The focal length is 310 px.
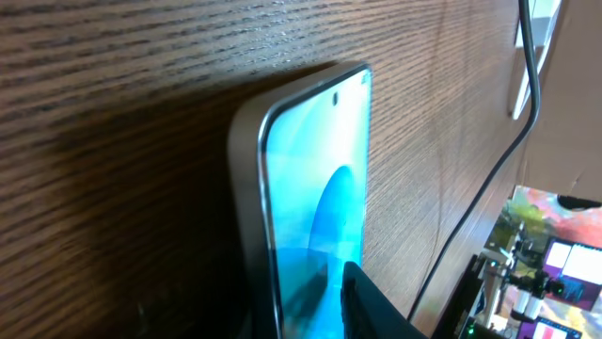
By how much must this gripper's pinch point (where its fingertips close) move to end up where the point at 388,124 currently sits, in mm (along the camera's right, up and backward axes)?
(41, 55, -46)

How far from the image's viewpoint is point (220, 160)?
0.076 meters

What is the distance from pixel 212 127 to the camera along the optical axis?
72 millimetres

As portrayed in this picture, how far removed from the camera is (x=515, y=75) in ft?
1.181

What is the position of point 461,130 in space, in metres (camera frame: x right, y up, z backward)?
(0.127, 0.032, -0.241)

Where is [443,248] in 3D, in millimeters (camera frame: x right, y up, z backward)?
(142, -78, -305)

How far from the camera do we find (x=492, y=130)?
34.0 cm

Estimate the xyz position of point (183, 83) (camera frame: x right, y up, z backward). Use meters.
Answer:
(-0.025, 0.018, -0.064)

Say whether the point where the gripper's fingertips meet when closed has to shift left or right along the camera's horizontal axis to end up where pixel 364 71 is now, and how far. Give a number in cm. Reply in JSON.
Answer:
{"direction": "right", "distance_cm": 2.1}

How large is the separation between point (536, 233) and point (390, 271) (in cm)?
244.6

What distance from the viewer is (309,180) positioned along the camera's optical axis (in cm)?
7.7

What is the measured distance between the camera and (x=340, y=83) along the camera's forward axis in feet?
0.269

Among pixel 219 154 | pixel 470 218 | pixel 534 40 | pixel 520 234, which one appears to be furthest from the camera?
pixel 520 234

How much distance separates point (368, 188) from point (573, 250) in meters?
2.487

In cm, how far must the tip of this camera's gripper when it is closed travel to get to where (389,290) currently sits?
13.9

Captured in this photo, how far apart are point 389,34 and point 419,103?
53 millimetres

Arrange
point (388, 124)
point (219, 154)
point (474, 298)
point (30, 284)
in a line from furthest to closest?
point (474, 298)
point (388, 124)
point (219, 154)
point (30, 284)

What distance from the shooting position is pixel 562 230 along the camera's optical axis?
6.573ft

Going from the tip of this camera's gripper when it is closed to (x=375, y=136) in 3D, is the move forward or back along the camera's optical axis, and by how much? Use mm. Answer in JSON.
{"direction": "forward", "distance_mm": 39}

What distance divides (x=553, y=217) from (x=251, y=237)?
260.9 centimetres

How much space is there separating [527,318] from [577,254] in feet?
1.898

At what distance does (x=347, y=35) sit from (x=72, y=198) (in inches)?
3.51

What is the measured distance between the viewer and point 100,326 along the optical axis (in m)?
0.064

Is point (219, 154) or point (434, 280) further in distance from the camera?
point (434, 280)

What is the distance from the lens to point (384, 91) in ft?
0.426

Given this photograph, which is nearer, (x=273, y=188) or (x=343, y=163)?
(x=273, y=188)

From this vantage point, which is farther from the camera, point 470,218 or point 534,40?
point 470,218
